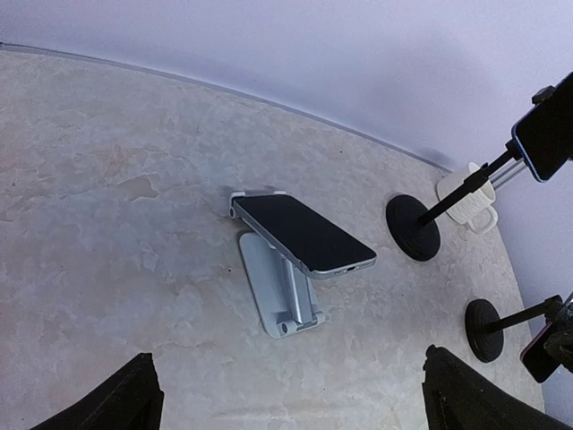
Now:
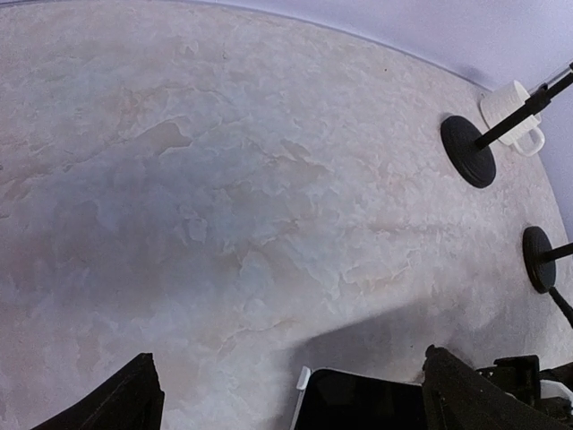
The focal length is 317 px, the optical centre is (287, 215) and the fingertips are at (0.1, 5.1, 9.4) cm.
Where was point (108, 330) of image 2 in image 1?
[69, 320]
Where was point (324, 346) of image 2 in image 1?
[238, 370]
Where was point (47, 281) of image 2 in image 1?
[31, 275]
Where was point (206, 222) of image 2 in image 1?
[157, 256]
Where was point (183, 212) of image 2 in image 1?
[142, 246]
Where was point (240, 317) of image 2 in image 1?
[170, 332]
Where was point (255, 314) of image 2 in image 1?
[182, 332]
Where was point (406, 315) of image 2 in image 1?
[320, 361]
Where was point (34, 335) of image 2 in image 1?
[12, 311]
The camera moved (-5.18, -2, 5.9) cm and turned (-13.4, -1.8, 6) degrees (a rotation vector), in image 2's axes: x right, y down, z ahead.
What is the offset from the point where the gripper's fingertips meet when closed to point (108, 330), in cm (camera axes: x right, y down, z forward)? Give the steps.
Match in image 1: (69, 320)
Lens distortion: too large to triangulate
Depth by eye ~ 16.9 cm
Right of the camera ~ -11.3 cm
Down from the camera ~ 7.2 cm
From the fingertips = (right, down, depth) - fingertips = (-11.3, 7.2, 16.9) - (0.1, 5.1, 9.4) = (-11.4, 2.1, 7.5) cm
Between the fingers? no
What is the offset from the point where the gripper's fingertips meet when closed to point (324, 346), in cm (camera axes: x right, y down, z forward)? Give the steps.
Match in image 1: (238, 370)
Lens distortion: too large to triangulate
Depth by eye ~ 22.2 cm
Right of the camera ~ 2.8 cm
Down from the camera ~ 9.7 cm
From the fingertips = (right, down, depth) - fingertips = (2.8, 9.7, 22.2) - (0.1, 5.1, 9.4) = (2.7, 4.6, 12.8) cm
Between the fingers? no
